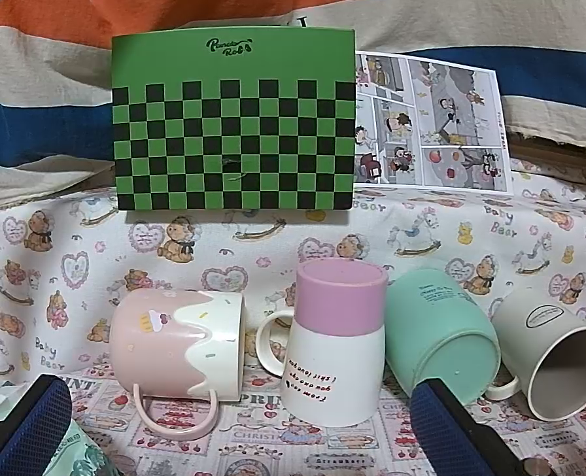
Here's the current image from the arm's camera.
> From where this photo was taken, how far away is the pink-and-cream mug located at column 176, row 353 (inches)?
10
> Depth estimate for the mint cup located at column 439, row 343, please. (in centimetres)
25
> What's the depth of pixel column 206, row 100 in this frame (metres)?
0.26
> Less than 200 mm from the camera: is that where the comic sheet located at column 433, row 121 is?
no
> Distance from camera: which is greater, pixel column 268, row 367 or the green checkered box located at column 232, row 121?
pixel column 268, row 367
